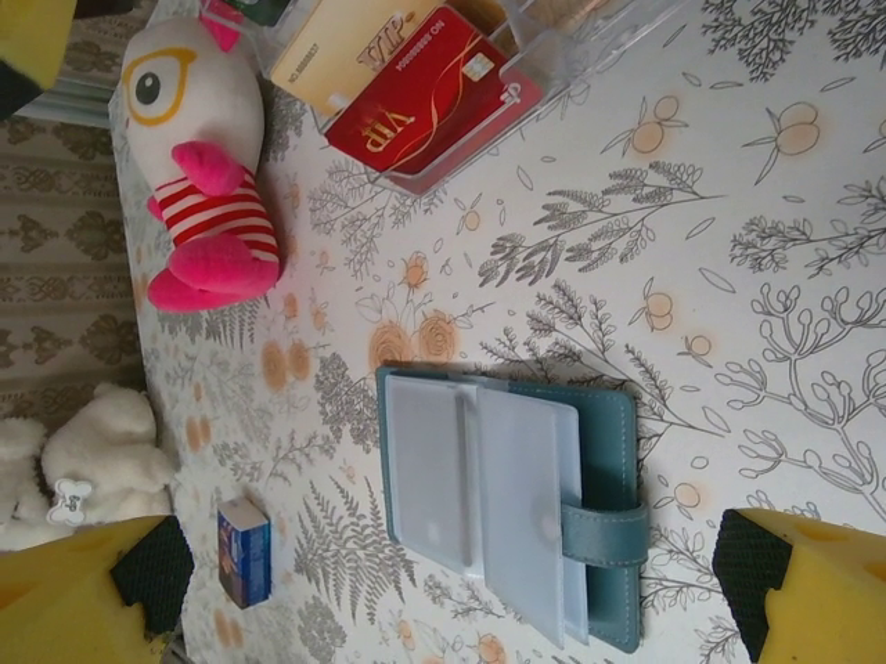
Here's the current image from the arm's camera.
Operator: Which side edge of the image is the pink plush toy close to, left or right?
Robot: Left
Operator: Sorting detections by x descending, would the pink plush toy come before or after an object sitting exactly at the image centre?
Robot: After
